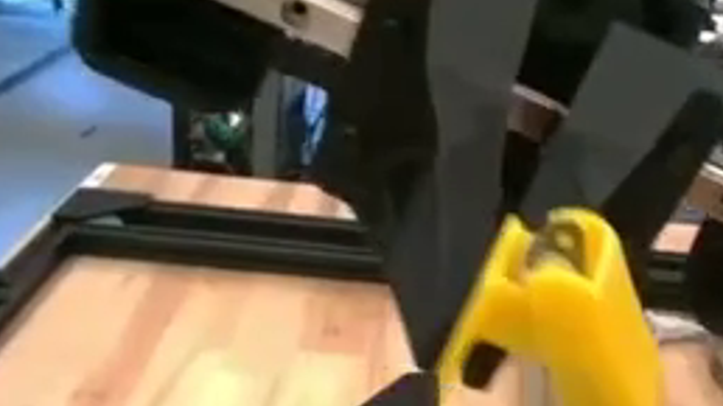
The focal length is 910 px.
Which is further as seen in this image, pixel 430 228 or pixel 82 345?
pixel 82 345

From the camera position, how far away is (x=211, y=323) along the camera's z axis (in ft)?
2.090

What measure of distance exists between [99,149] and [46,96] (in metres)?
0.680

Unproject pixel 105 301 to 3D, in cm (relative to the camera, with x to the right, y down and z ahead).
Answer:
(-17.2, 6.9, 65.8)

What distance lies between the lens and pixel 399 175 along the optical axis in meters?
0.174

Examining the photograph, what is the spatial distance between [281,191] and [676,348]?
0.391m

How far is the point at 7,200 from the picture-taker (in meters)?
2.929

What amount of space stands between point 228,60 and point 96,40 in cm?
2.7

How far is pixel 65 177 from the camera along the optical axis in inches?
123.15

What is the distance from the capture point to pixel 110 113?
377.9 cm

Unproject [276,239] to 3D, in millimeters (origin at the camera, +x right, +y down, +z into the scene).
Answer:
(-63, 29, 727)

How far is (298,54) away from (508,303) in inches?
4.15

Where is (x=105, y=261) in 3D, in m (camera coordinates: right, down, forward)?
(-0.186, 0.045, 0.713)

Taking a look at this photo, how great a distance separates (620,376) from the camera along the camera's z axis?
0.371 feet

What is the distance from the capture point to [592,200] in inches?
6.04

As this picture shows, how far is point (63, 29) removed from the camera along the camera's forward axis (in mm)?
4787

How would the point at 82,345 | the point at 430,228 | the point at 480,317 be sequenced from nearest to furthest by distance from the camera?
1. the point at 480,317
2. the point at 430,228
3. the point at 82,345

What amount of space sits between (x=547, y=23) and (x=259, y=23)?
0.206 feet

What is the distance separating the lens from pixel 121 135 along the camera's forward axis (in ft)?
11.531

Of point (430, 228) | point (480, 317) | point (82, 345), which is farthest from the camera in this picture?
point (82, 345)

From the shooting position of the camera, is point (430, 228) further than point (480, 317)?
Yes
